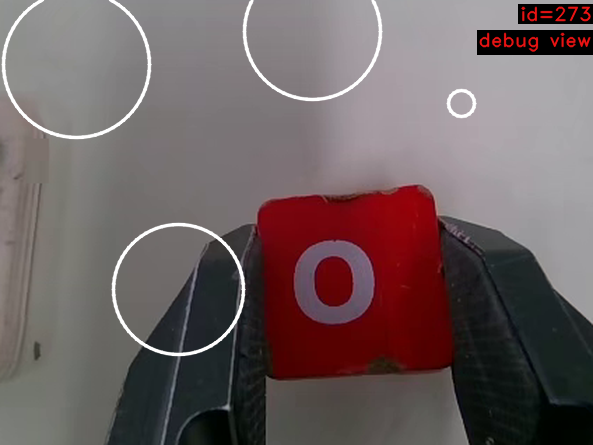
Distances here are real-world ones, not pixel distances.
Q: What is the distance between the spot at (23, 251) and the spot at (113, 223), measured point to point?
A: 0.7 inches
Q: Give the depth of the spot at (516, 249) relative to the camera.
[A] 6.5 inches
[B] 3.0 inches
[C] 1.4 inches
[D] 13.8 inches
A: B
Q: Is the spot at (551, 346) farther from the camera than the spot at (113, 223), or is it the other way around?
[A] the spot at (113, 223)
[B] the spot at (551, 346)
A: A
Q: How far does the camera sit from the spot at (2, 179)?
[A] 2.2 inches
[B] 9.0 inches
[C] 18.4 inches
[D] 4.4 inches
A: D
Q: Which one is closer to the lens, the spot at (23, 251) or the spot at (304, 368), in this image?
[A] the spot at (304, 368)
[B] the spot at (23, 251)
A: A
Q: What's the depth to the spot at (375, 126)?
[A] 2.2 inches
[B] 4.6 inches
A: B
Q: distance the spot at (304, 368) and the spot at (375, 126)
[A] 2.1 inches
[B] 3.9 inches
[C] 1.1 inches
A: A
